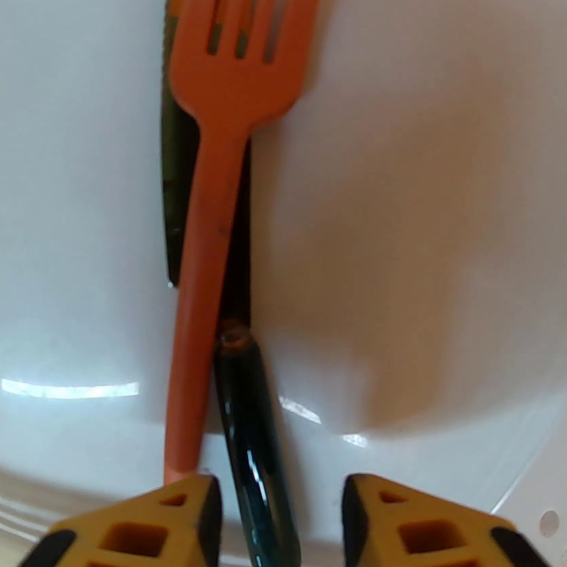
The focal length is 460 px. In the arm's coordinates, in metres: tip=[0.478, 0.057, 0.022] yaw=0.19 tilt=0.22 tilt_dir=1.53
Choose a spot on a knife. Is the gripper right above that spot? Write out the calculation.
Knife: at (253, 424)
Going straight down, the gripper lands at: (282, 473)
Offset right in the image ≈ -0.007 m
Offset up in the image ≈ 0.013 m
Image right, in the arm's axes = (cos(yaw), sin(yaw)) = (cos(0.19), sin(0.19)) = (0.982, 0.189)
Image up, in the arm's axes = (-sin(yaw), cos(yaw)) = (-0.189, 0.982)
Move = offset right × image right + offset up × image up = -0.007 × (0.982, 0.189) + 0.013 × (-0.189, 0.982) = (-0.009, 0.011) m
New position = tip + move = (0.478, 0.057) + (-0.009, 0.011) = (0.469, 0.068) m
Distance to move = √((-0.009)² + 0.011²) = 0.014 m
Lined up (within 0.02 m)? 0.014 < 0.02, so yes
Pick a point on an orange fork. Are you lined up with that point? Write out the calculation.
Orange fork: at (212, 207)
Going straight down, the gripper lands at: (282, 473)
Offset right in the image ≈ -0.012 m
Offset up in the image ≈ 0.058 m
Image right, in the arm's axes = (cos(yaw), sin(yaw)) = (cos(0.19), sin(0.19)) = (0.982, 0.189)
Image up, in the arm's axes = (-sin(yaw), cos(yaw)) = (-0.189, 0.982)
Move = offset right × image right + offset up × image up = -0.012 × (0.982, 0.189) + 0.058 × (-0.189, 0.982) = (-0.023, 0.055) m
New position = tip + move = (0.478, 0.057) + (-0.023, 0.055) = (0.455, 0.112) m
Distance to move = √((-0.023)² + 0.055²) = 0.060 m
Lined up (within 0.02 m)? 0.060 ≥ 0.02, so no
